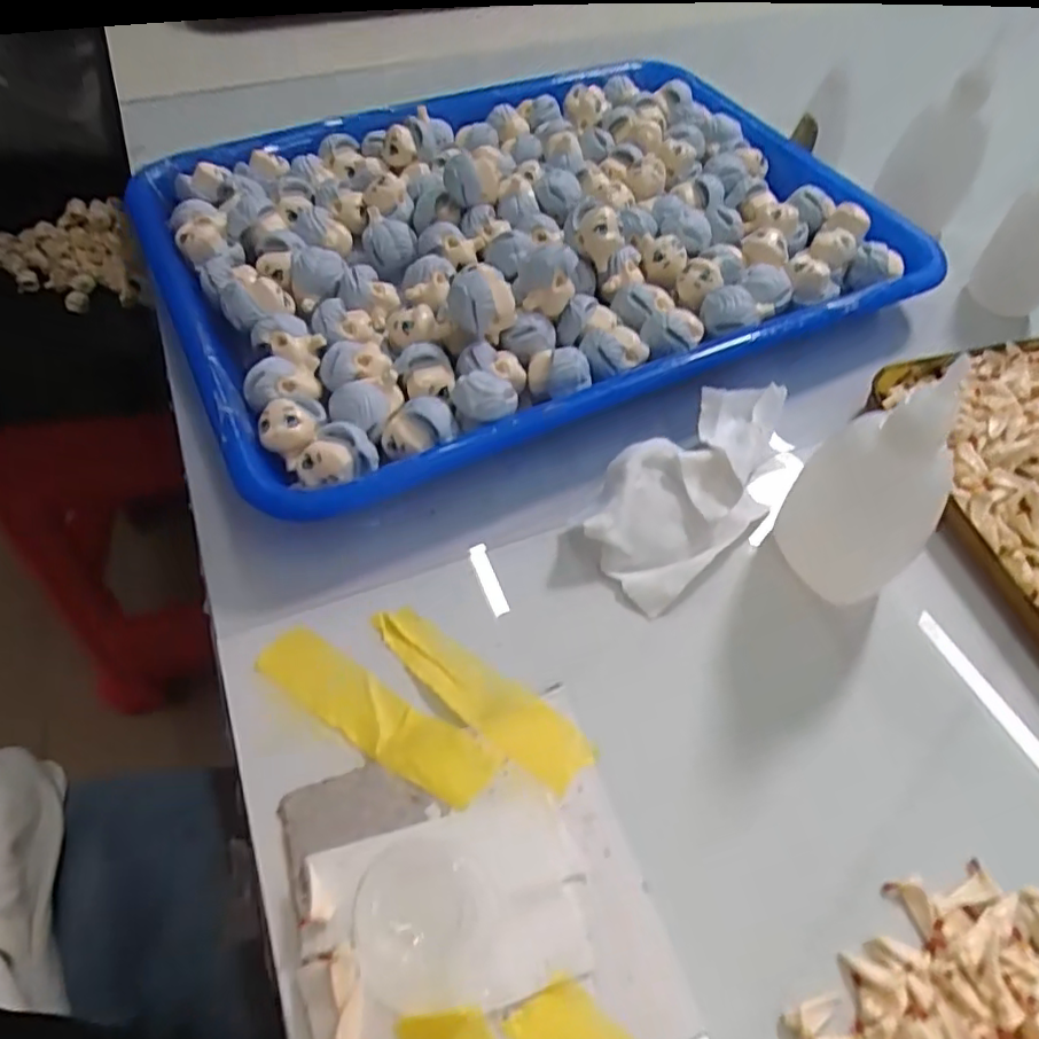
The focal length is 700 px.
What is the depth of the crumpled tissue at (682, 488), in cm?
26.4
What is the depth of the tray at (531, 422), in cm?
34.2
